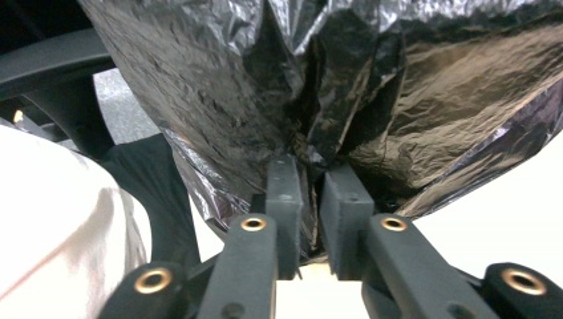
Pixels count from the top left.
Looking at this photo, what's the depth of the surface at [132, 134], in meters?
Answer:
1.257m.
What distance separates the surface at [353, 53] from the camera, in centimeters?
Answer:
7.0cm.
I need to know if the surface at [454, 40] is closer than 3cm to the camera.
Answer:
No.
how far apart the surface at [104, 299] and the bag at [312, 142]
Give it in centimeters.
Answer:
28.7cm.
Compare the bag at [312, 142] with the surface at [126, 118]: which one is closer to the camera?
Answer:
The bag at [312, 142].
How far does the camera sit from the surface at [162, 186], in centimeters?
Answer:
42.8cm.
